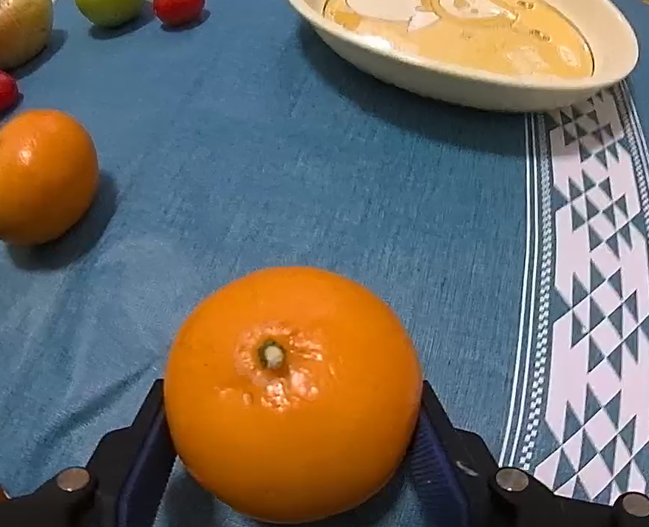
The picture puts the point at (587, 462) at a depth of twelve centimetres.
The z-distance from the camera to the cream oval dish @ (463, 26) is twenty-three centimetres.
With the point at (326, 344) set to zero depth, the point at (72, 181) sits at six centimetres.
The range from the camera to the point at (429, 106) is twenty centimetres.
